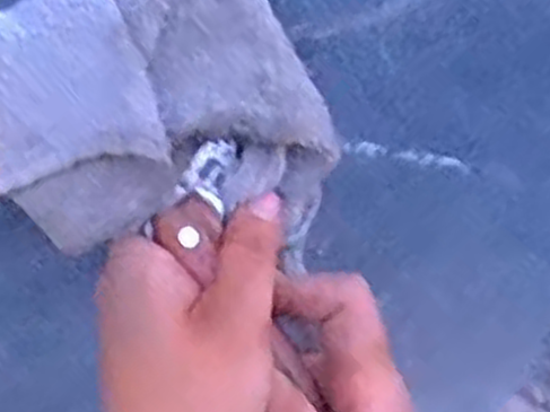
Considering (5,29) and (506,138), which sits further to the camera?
(506,138)

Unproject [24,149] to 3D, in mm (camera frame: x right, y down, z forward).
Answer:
(-93, -21, 326)

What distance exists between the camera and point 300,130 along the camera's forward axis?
0.341 metres

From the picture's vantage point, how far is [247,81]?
33.7cm

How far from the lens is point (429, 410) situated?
1942 millimetres

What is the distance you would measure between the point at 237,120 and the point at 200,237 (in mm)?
48

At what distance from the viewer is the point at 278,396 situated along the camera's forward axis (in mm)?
332

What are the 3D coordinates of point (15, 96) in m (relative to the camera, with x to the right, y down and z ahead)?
(-0.095, -0.040, 0.323)

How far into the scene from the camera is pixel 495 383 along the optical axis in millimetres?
1979

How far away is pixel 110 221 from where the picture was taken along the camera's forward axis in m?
0.339

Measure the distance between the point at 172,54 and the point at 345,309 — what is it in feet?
0.377

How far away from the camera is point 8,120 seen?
324 mm

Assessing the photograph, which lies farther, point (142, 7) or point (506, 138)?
point (506, 138)

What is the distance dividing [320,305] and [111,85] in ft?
0.372

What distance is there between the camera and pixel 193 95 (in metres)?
0.331

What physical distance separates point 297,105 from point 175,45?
0.166ft

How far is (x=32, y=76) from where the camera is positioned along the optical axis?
0.323 metres

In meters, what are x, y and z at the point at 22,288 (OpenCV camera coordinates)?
(-0.133, 0.043, 0.461)

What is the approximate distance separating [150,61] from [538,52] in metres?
0.280

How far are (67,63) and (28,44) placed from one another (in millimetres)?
16
